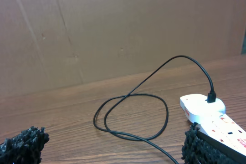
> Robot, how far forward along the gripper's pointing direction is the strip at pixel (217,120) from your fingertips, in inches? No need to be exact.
6 inches.
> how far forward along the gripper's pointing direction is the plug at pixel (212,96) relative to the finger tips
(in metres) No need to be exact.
0.18 metres.
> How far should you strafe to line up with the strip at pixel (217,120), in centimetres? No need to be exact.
Right 20 centimetres.
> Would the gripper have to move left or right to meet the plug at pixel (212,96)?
Right.
